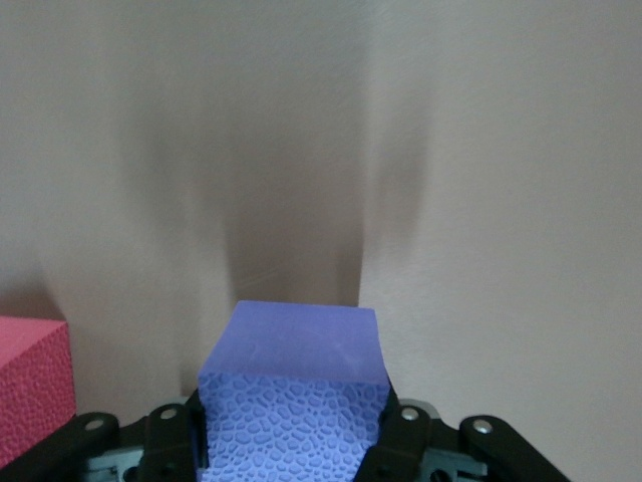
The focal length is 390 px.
<question>I'm wondering how far the red block at <32, 386> is from the spot at <444, 295>. (in inches) Roughly is fine. Reply in plain English.</question>
<answer>roughly 8 in</answer>
<question>From where this photo was taken, how far away is the spot at <193, 426>? (in inches) Roughly is fine. Reply in plain English.</question>
<answer>It's 4 in away.</answer>
<question>Tell me the distance between the camera and the spot at <479, 332>. (in inches) Roughly is fine. Reply in plain English.</question>
<answer>The depth is 8 in.</answer>
